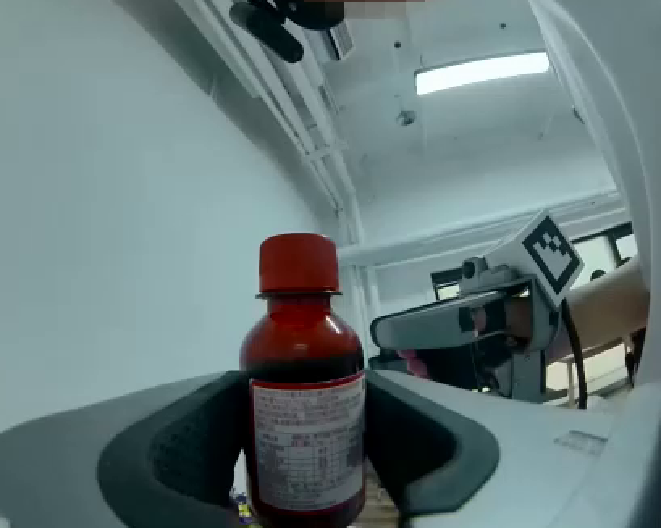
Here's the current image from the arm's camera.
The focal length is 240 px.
nearer of the surface at x=351, y=318 and the surface at x=149, y=275 = the surface at x=149, y=275
distance to the surface at x=241, y=294 minus distance to the surface at x=152, y=139 = 0.379 meters
est. distance the surface at x=241, y=294 to the surface at x=282, y=286 = 1.094 meters
